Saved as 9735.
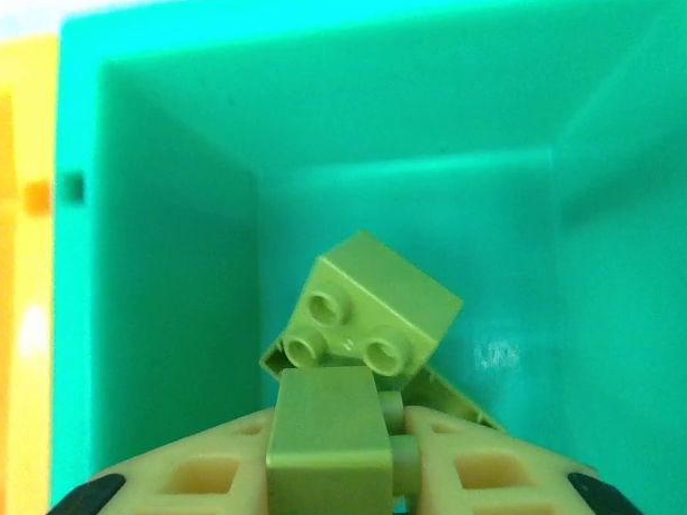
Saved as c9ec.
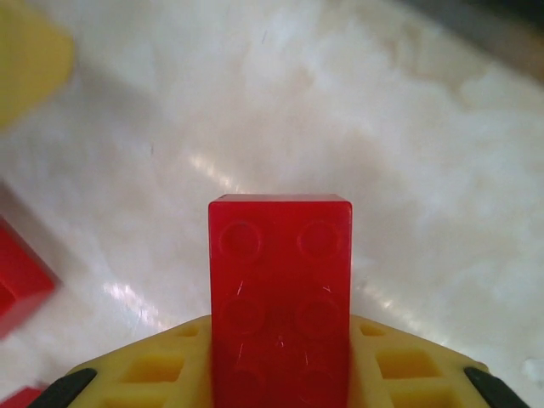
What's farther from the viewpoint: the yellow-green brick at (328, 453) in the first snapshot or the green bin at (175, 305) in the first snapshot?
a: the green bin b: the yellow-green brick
a
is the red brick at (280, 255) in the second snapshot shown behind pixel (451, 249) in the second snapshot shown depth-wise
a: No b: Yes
a
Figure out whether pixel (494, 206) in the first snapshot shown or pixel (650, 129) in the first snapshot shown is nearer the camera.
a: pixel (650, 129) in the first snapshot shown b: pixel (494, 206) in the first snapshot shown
a
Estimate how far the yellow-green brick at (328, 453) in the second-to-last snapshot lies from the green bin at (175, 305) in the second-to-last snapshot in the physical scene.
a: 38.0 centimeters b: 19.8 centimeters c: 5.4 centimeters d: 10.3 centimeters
c
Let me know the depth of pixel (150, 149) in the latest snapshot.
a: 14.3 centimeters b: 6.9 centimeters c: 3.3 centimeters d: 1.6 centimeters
a
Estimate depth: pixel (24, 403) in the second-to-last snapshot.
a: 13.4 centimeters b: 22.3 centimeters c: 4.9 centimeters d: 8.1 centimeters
d
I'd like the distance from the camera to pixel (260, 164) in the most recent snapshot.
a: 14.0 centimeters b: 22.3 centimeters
a
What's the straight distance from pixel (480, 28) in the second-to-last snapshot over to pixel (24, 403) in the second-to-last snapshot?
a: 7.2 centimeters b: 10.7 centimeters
b
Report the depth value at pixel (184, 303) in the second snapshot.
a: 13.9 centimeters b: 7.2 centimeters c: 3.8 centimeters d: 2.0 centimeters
a
